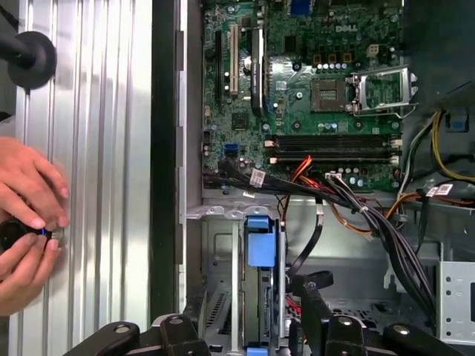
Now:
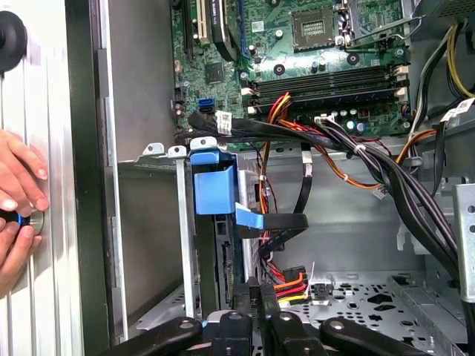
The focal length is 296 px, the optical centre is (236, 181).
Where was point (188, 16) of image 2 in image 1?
[220, 68]
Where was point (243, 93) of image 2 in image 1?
[266, 144]
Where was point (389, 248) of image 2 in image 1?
[373, 282]
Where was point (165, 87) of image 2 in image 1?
[195, 129]
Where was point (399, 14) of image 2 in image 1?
[397, 94]
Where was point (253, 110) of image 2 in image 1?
[274, 161]
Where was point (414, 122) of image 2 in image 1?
[402, 184]
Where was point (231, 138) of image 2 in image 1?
[260, 189]
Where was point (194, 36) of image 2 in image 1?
[225, 87]
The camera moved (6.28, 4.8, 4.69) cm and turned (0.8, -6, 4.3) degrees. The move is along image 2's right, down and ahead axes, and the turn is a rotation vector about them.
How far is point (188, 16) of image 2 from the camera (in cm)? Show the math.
Same point in image 1: (220, 68)
Lens distortion: small
With the camera's turn undone = (220, 68) rotated by (-0.8, 6, -4.3) degrees = (243, 73)
Shift in y = 73 - 16 = 57 px
Pixels from centre = 73 - 181 = -108 px
Depth = (focal length · move down - pixels from centre · move ahead) / shift = (296 · 4.8 - (-108) · 4.69) / 57 = (1420.8 - (-506.52)) / 57 = 1927.32 / 57 = 33.8 cm
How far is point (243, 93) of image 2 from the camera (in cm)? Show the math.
Same point in image 1: (266, 144)
Lens distortion: small
With the camera's turn undone = (266, 144) rotated by (-0.8, 6, -4.3) degrees = (295, 144)
Shift in x = 295 - 243 = 52 px
Pixels from centre = 295 - 236 = 59 px
Depth = (focal length · move right - pixels from centre · move ahead) / shift = (296 · 6.28 - 59 · 4.69) / 52 = (1858.88 - 276.71) / 52 = 1582.17 / 52 = 30.4 cm
